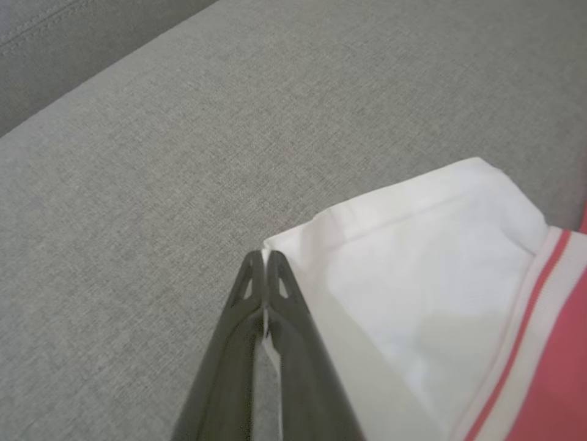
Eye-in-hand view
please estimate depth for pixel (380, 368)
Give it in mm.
113 mm.
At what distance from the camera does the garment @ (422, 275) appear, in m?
0.127 m.
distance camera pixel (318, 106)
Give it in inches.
6.4 in.
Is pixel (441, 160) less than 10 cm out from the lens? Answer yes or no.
No.
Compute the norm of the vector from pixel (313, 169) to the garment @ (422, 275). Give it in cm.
6.7 cm.
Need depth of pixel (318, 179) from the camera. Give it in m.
0.144 m.
